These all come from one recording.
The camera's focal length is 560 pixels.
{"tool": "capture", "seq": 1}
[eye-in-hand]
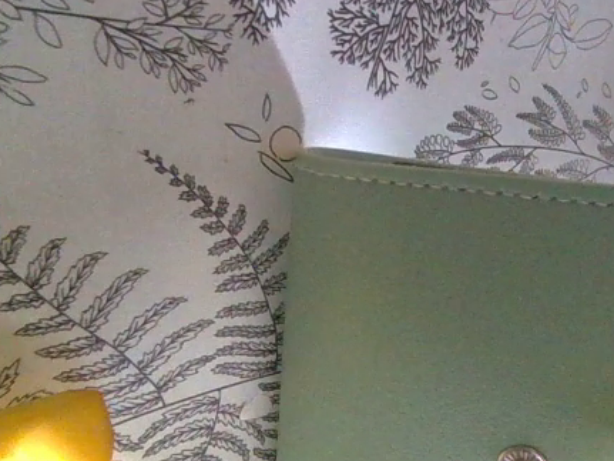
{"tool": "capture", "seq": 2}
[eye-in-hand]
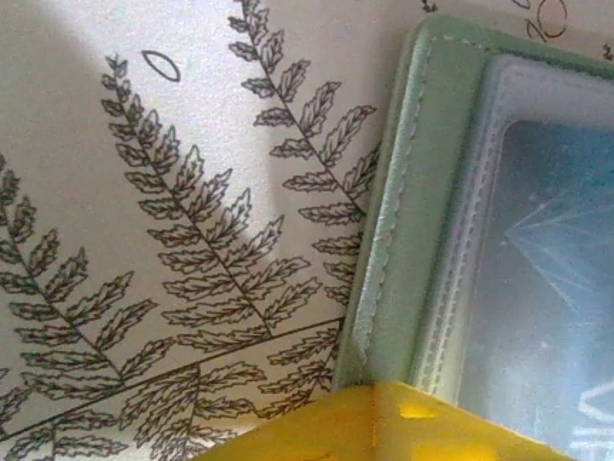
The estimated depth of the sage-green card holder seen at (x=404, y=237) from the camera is 87 millimeters.
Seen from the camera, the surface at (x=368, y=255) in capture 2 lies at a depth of 87 millimeters.
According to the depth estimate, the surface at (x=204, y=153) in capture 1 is 105 millimeters from the camera.
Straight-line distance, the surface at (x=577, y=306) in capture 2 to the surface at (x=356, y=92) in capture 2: 55 millimeters.
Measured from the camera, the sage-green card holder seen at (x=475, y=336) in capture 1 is 95 millimeters away.
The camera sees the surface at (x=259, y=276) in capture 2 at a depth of 84 millimeters.
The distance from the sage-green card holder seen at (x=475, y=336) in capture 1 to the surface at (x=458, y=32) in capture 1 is 76 millimeters.
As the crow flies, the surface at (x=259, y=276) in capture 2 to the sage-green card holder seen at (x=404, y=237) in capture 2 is 23 millimeters.
